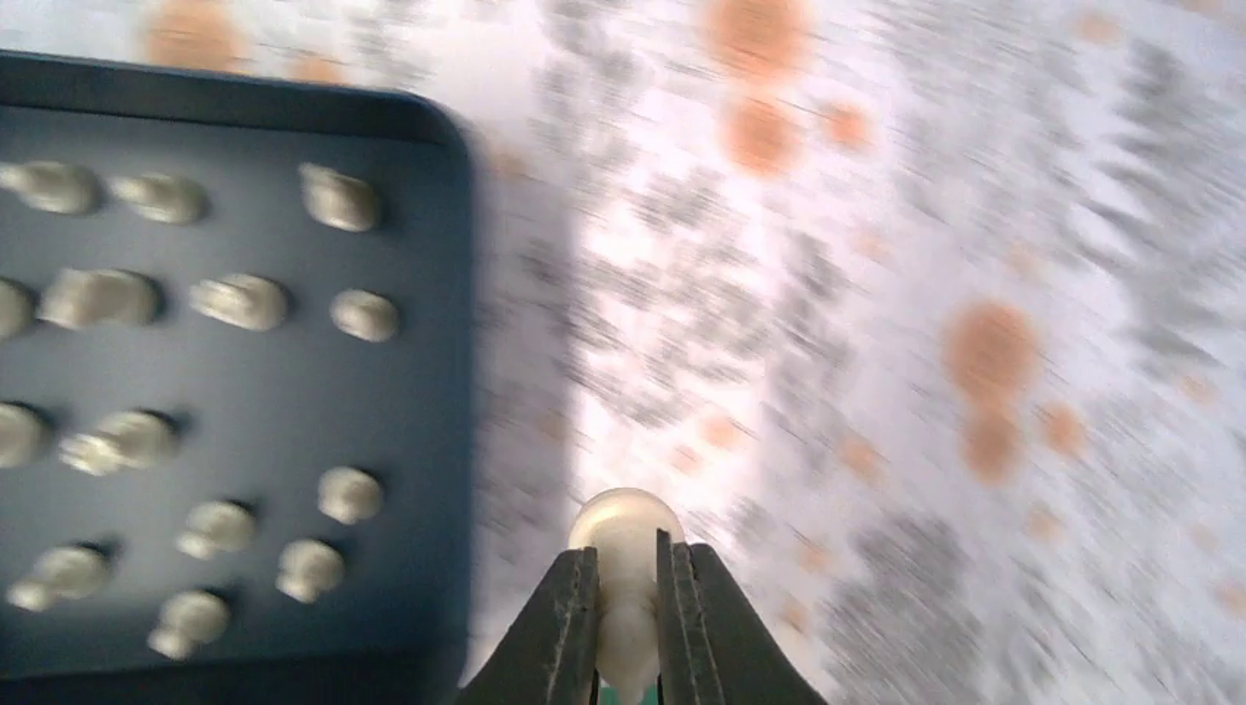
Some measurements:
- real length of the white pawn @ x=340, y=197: 0.027m
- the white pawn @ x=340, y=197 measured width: 0.017m
